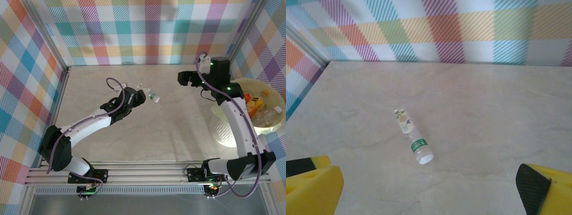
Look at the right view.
* **the spot at pixel (297, 56) depth value:** 758 mm
* **estimated depth of the bottle at (414, 136):** 432 mm
* **the spot at pixel (559, 71)-the spot at pixel (377, 97) closer to camera:** the spot at pixel (559, 71)
* **nearest pick (the spot at pixel (357, 40), the spot at pixel (449, 194)):** the spot at pixel (449, 194)
* **est. distance the bottle at (414, 136) to the spot at pixel (297, 56):** 690 mm
* **the spot at pixel (335, 76) z-depth:** 752 mm
* **3D distance between the spot at pixel (335, 76) and the spot at pixel (536, 153):** 773 mm
